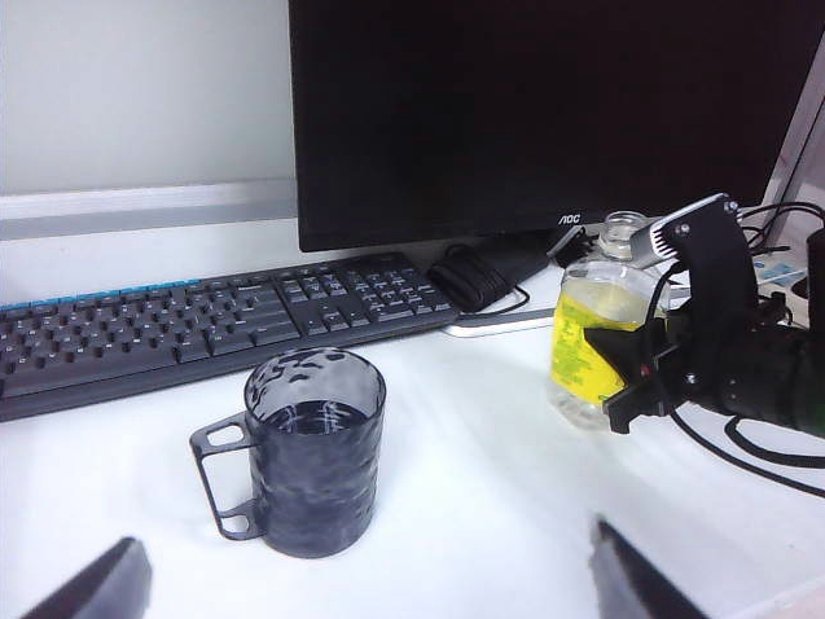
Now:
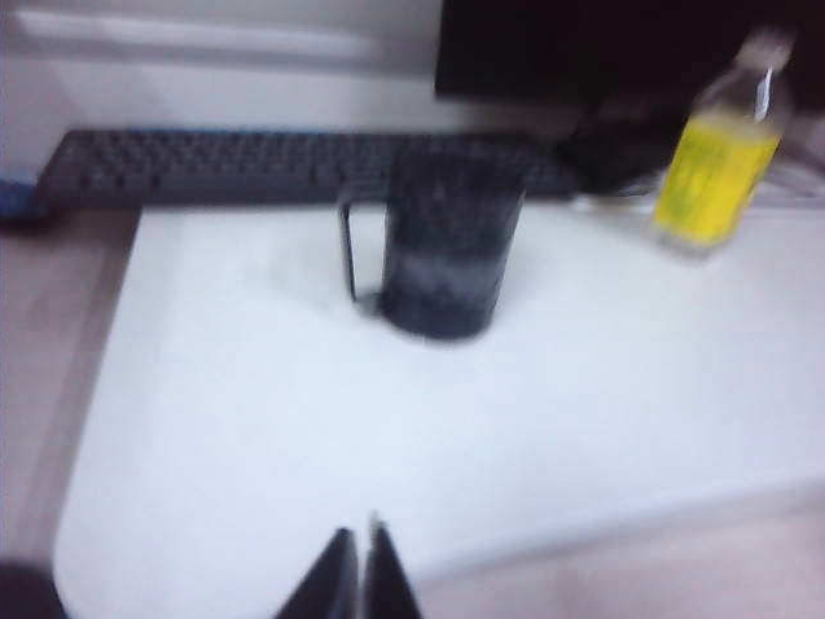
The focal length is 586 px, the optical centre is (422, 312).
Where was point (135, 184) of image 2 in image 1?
out of view
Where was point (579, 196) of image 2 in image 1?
[454, 325]
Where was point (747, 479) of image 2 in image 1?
out of view
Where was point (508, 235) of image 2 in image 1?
[373, 447]
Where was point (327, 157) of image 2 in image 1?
[193, 319]
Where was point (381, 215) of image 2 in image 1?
hidden
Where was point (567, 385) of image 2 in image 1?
[450, 584]
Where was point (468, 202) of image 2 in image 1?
[325, 438]
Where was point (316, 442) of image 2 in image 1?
out of view
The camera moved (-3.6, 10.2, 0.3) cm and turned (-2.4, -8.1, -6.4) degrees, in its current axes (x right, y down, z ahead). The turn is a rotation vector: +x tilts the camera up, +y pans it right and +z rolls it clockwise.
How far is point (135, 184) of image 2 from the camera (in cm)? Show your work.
Match in image 1: out of view, so can't triangulate
Estimated depth ≈ 43.3 cm
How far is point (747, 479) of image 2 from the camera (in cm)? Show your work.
Match in image 1: out of view, so can't triangulate
Estimated depth ≈ 29.1 cm
